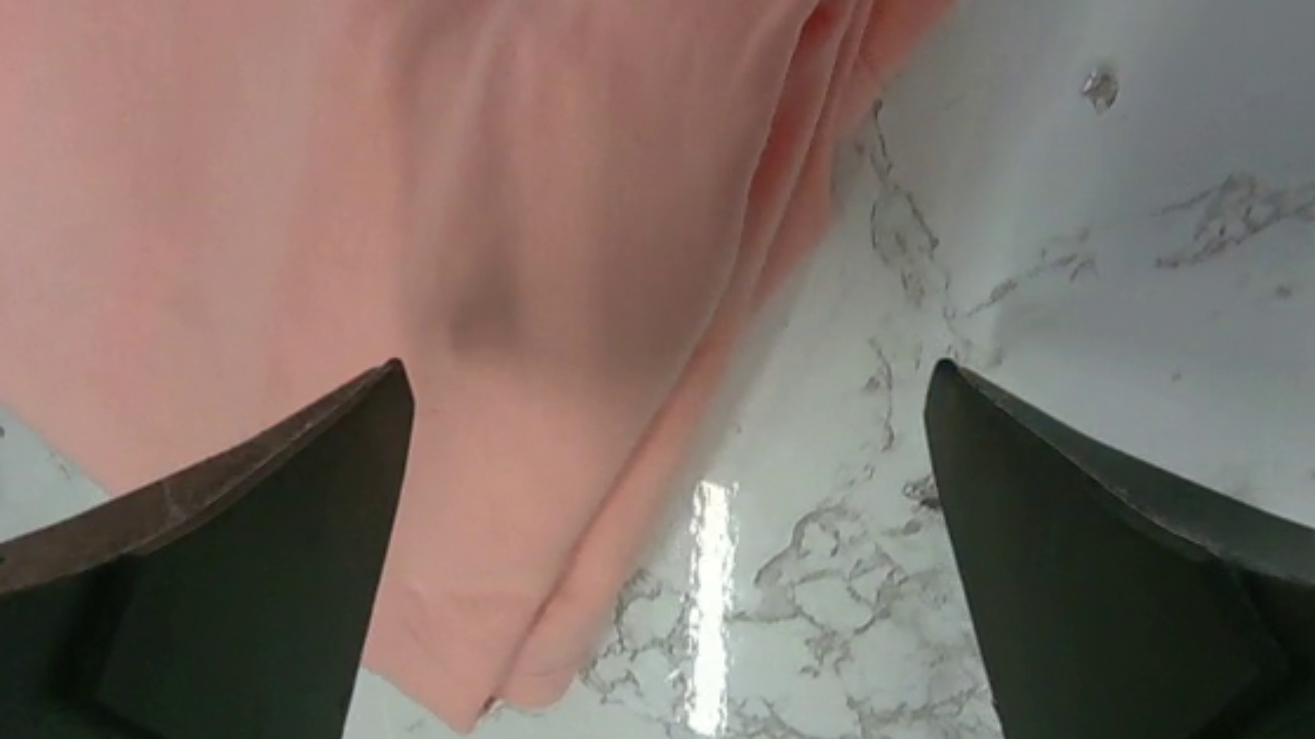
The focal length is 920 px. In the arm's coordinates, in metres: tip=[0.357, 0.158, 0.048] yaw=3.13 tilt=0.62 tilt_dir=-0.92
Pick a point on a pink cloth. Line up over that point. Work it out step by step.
Pink cloth: pixel (344, 60)
Where the gripper would land: (677, 378)
Gap right in the image: about -0.057 m
Gap up in the image: about 0.050 m
Image right, in the arm's axes = (cos(yaw), sin(yaw)) = (cos(3.13), sin(3.13)) = (-1.000, 0.012)
Image up, in the arm's axes = (-sin(yaw), cos(yaw)) = (-0.012, -1.000)
Move = gap right * image right + gap up * image up = -0.057 * (-1.000, 0.012) + 0.050 * (-0.012, -1.000) = (0.056, -0.051) m
Goal = tip + move = (0.357, 0.158) + (0.056, -0.051) = (0.413, 0.107) m
Length of the move = sqrt(0.056^2 + (-0.051)^2) = 0.076 m
Lined up already (within 0.02 m)? 0.076 >= 0.02, so no
